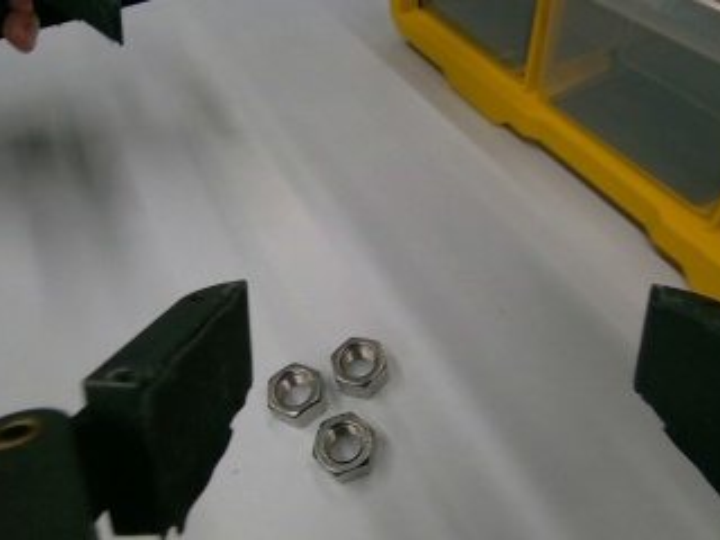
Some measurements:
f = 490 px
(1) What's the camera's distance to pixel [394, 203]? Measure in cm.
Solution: 26.3
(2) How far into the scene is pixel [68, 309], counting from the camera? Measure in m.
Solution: 0.246
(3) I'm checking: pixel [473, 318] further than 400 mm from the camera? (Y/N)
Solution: N
